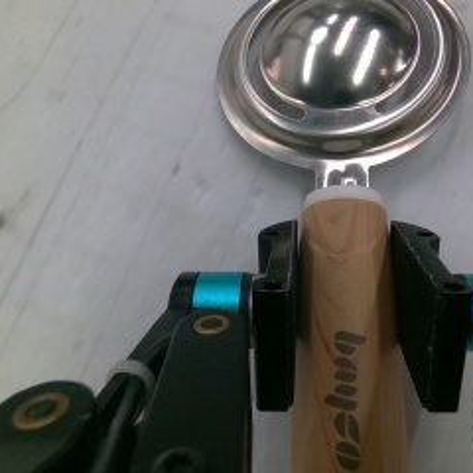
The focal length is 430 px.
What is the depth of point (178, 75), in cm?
13.3
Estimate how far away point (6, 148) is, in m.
0.128
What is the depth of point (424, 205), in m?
0.119
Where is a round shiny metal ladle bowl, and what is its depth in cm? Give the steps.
Pixel: (341, 73)
Edge pixels: (219, 93), (460, 93)
Apparent size = 460 - 219 = 241 px
Physical size ≈ 6.2 cm
Distance = focal length · physical size / apparent size = 430 · 6.2 / 241 = 11.1 cm
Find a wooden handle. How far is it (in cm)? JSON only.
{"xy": [347, 410], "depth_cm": 7.2}
